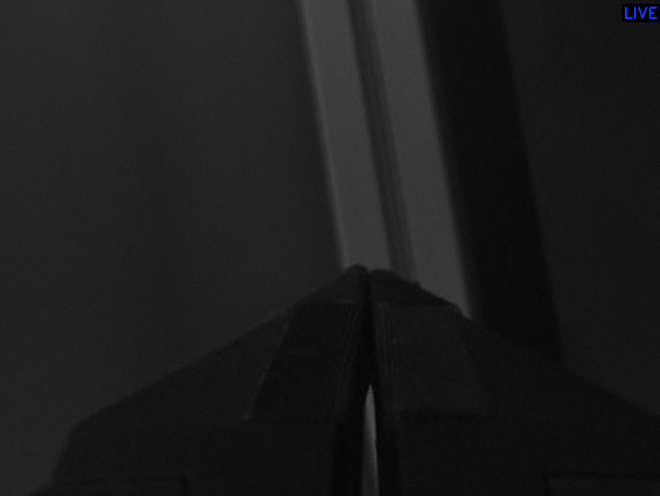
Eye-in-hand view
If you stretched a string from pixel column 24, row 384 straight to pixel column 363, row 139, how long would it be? 13 centimetres
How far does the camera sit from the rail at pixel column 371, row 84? 29 centimetres
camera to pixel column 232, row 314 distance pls 32 centimetres
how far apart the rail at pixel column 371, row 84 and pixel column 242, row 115 5 centimetres
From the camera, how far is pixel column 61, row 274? 32 centimetres
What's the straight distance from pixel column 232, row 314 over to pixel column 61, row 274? 5 centimetres
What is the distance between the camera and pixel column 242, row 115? 32 centimetres
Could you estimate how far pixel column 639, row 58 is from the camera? 29 centimetres
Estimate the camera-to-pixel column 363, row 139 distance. 28 centimetres
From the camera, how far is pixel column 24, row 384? 32 centimetres
